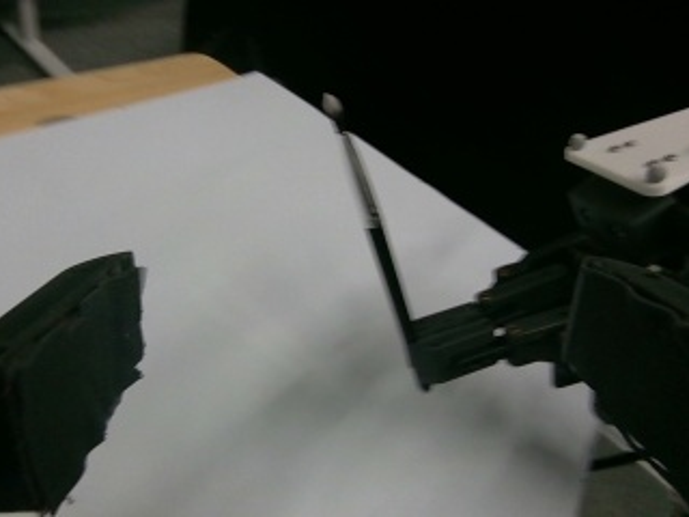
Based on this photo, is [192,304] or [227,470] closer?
[227,470]

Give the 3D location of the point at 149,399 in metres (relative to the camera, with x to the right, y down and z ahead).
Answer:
(-0.113, 0.082, 0.263)

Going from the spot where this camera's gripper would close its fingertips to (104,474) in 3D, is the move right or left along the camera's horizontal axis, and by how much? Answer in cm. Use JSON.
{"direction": "left", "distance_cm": 12.4}

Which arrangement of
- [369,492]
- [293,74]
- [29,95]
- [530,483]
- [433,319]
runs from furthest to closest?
[293,74] > [29,95] > [530,483] > [369,492] > [433,319]

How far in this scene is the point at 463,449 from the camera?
0.316 meters

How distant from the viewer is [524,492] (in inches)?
12.21

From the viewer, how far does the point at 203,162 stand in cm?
42.4

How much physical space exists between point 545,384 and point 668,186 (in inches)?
9.34

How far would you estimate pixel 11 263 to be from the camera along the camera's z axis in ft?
0.952

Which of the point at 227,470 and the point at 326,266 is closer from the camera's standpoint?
the point at 227,470

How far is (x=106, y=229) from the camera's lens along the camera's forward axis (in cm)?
33.6

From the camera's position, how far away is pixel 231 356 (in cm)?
30.1

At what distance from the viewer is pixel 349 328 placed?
35.1cm

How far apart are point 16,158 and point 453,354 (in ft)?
1.182

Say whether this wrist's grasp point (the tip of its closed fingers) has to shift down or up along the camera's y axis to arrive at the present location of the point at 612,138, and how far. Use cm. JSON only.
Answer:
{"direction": "up", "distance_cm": 6.3}

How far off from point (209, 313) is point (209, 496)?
11.8 cm

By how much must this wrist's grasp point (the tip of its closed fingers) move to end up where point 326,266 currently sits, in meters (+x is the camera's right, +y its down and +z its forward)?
(-0.017, -0.001, 0.273)

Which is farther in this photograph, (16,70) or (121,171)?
(16,70)

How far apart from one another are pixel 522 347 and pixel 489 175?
0.938 meters

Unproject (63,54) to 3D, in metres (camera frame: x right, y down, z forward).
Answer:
(-0.980, -0.711, 1.551)

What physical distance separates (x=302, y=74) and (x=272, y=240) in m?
1.112

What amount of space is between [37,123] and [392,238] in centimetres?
34.9

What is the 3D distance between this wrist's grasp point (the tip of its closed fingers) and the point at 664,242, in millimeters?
161

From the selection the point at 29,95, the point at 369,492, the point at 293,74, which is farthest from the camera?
the point at 293,74

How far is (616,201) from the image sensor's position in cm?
21.1

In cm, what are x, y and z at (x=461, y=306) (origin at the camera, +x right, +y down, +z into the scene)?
(5.9, 2.5, 24.1)

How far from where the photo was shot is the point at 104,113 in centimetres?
42.7
